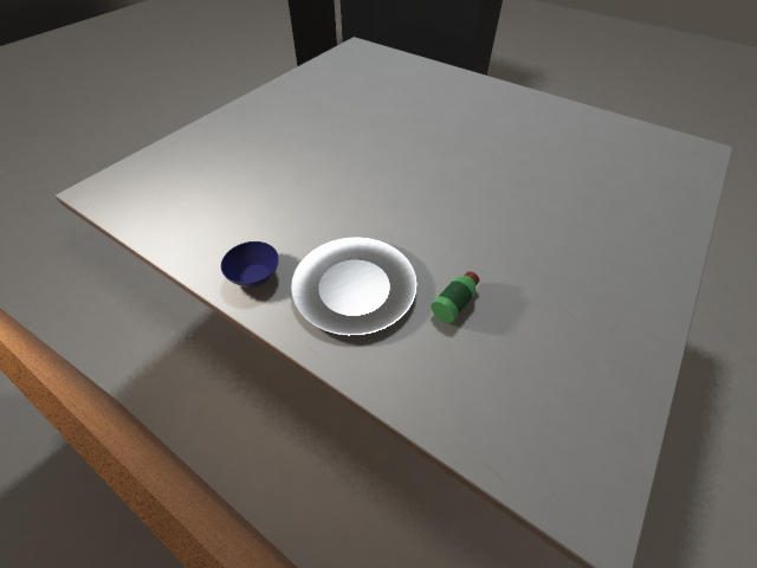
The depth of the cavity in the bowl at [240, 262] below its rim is 4.1 cm.
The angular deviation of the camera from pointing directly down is 39 deg.
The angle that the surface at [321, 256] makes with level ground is 17 deg.
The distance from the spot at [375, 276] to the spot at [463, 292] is 17.7 cm.
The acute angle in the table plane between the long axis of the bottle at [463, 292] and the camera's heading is 39 deg.
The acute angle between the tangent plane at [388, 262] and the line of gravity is 72 deg.
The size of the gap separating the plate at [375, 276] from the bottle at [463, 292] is 3.4 cm.
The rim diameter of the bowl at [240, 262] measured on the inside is 10.4 cm.
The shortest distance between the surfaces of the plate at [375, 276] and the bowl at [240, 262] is 3.3 cm.
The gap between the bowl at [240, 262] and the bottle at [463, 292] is 29.7 cm.
